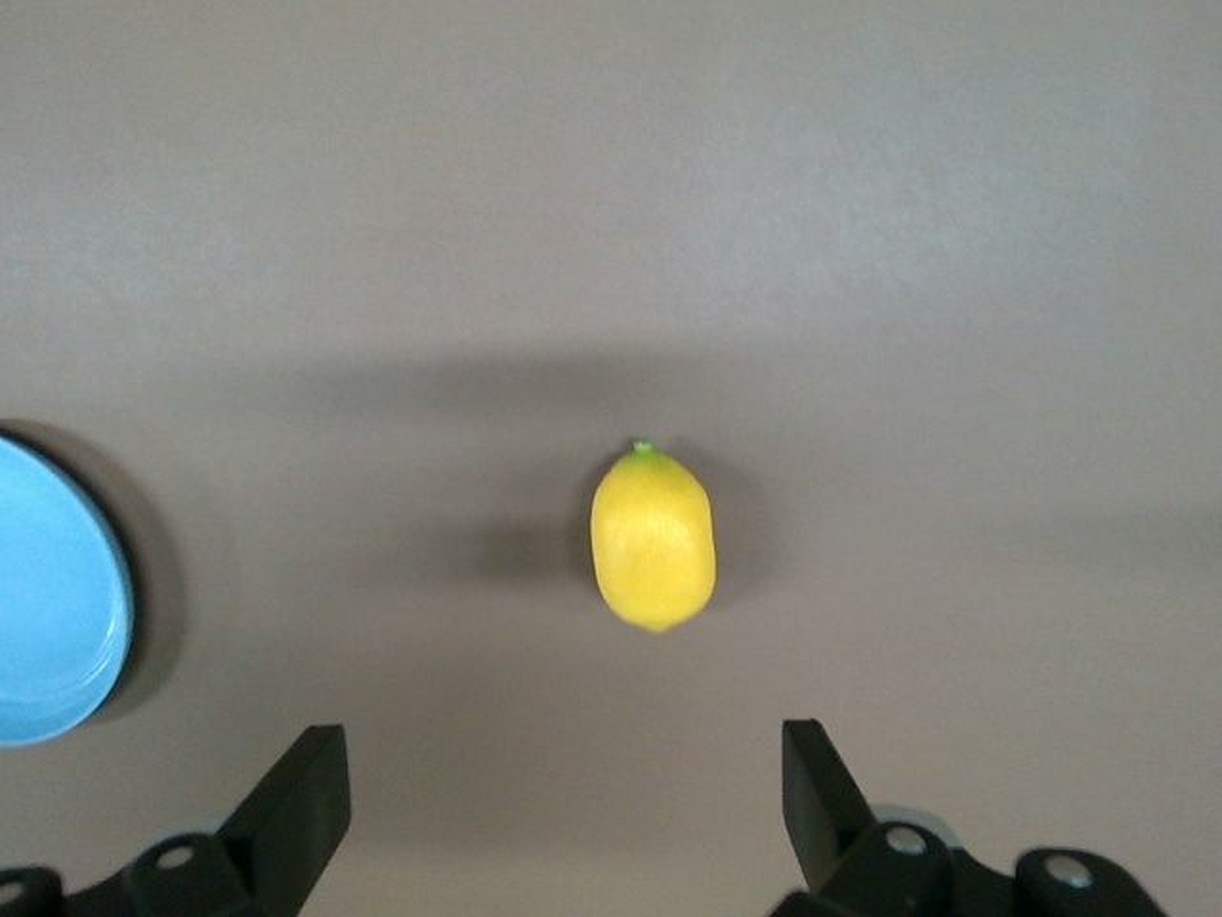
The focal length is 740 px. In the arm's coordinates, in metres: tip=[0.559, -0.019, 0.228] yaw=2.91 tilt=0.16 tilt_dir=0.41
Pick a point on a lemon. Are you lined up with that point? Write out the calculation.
Lemon: pixel (653, 537)
Where the gripper would land: (638, 510)
Offset right in the picture ≈ 0.008 m
Offset up in the picture ≈ -0.012 m
Picture right, in the arm's axes = (cos(yaw), sin(yaw)) = (cos(2.91), sin(2.91)) = (-0.973, 0.230)
Picture up, in the arm's axes = (-sin(yaw), cos(yaw)) = (-0.230, -0.973)
Move = offset right × picture right + offset up × picture up = 0.008 × (-0.973, 0.230) + (-0.012) × (-0.230, -0.973) = (-0.005, 0.014) m
Target = tip + move = (0.559, -0.019) + (-0.005, 0.014) = (0.554, -0.005) m
Length of the move = √((-0.005)² + 0.014²) = 0.015 m
Lined up (within 0.02 m)? 0.015 < 0.02, so yes
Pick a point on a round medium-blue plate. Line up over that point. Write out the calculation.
Round medium-blue plate: pixel (52, 616)
Where the gripper would land: (638, 510)
Offset right in the picture ≈ -0.356 m
Offset up in the picture ≈ -0.087 m
Picture right, in the arm's axes = (cos(yaw), sin(yaw)) = (cos(2.91), sin(2.91)) = (-0.973, 0.230)
Picture up, in the arm's axes = (-sin(yaw), cos(yaw)) = (-0.230, -0.973)
Move = offset right × picture right + offset up × picture up = -0.356 × (-0.973, 0.230) + (-0.087) × (-0.230, -0.973) = (0.366, 0.003) m
Target = tip + move = (0.559, -0.019) + (0.366, 0.003) = (0.925, -0.016) m
Length of the move = √(0.366² + 0.003²) = 0.366 m
Already lined up (within 0.02 m)? 0.366 ≥ 0.02, so no
